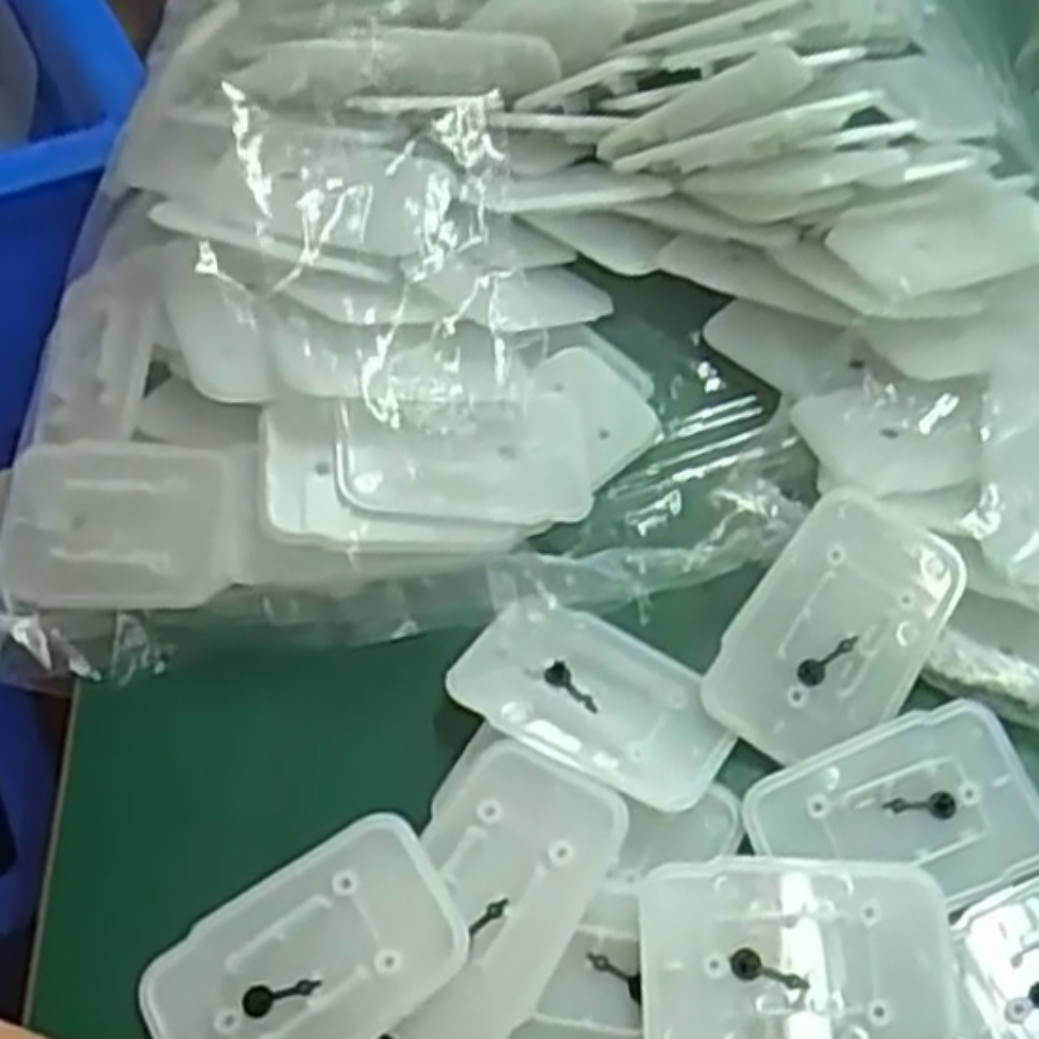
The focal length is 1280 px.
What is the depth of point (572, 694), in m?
0.32
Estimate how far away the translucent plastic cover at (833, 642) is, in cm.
31.9
